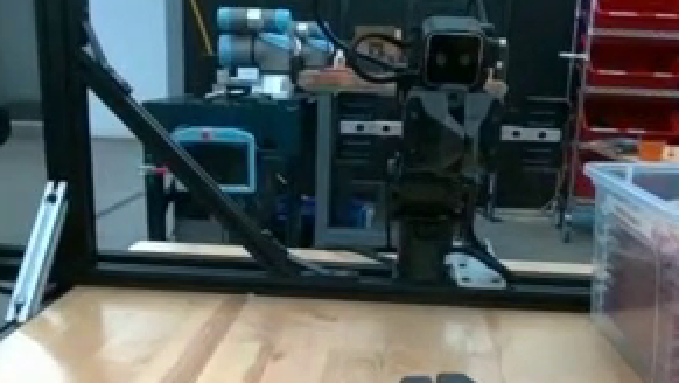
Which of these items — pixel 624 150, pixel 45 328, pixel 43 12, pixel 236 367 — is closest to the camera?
pixel 236 367

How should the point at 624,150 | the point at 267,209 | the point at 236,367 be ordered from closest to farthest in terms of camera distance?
the point at 236,367 < the point at 267,209 < the point at 624,150

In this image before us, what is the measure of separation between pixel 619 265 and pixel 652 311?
7.6 centimetres

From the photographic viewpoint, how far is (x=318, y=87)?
2.811 m

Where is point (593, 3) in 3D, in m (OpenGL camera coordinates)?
(1.452, 1.059, -4.400)

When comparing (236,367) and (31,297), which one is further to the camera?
(31,297)

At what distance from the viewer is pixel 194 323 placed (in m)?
0.684

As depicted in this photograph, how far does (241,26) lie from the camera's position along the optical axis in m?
2.796

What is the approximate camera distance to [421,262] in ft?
2.482

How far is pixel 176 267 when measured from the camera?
0.808 meters

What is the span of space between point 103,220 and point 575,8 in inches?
118.02

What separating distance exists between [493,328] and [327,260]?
8.73 inches

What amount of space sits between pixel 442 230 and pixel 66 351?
0.368 metres

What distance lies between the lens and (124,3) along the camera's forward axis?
5.313m

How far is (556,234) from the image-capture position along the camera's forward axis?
4462 millimetres

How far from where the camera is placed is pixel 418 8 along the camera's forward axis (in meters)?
0.675

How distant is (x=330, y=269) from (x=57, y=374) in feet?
1.030

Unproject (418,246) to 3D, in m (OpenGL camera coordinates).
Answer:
(0.080, -0.056, -0.755)

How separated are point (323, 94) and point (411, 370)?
2262 millimetres

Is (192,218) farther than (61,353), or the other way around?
(192,218)

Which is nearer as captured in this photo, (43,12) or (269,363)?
(269,363)

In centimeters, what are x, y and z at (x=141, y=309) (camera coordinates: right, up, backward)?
(-18.9, -11.3, -71.6)

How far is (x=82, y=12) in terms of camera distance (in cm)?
74.1
